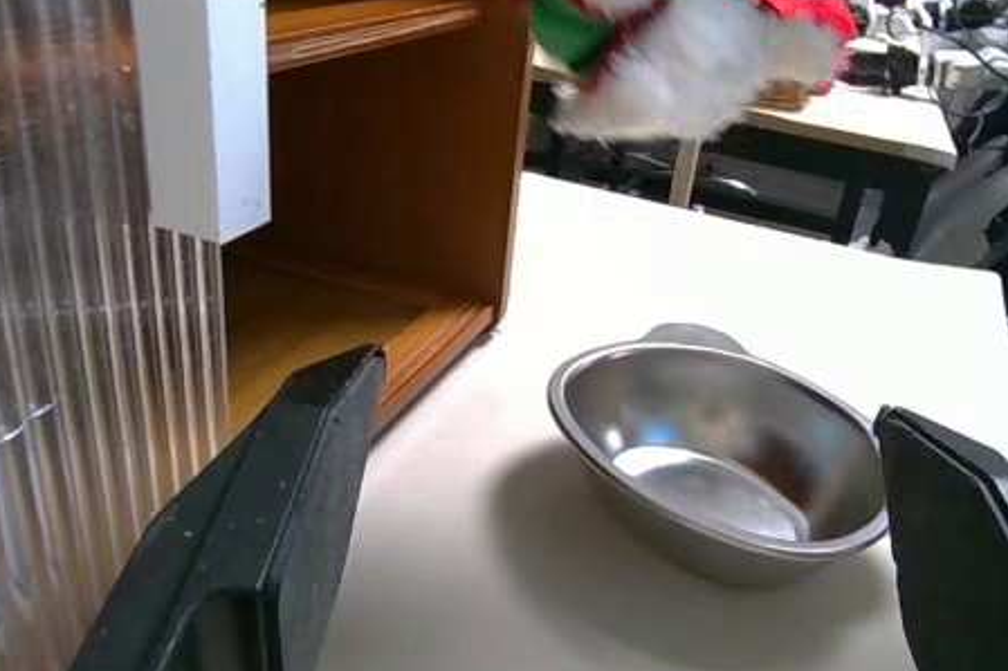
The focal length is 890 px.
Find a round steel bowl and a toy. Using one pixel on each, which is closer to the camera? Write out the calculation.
Round steel bowl: at (737, 465), depth ≈ 41.6 cm
Toy: at (672, 41), depth ≈ 24.5 cm
Compare the depths: 24.5 < 41.6
Closer to the camera: toy
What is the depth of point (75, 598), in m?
0.218
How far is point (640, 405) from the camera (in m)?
0.421
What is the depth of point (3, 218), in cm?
17.4
